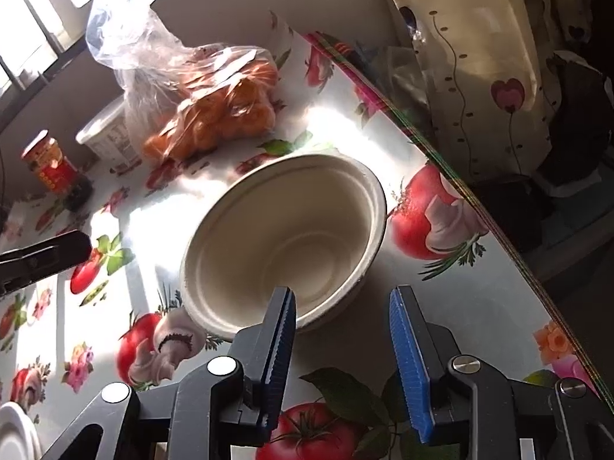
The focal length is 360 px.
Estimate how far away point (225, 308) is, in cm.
19.8
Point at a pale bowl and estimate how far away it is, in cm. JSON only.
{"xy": [285, 237], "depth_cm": 25.2}
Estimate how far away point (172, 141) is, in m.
0.400
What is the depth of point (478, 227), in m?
0.196
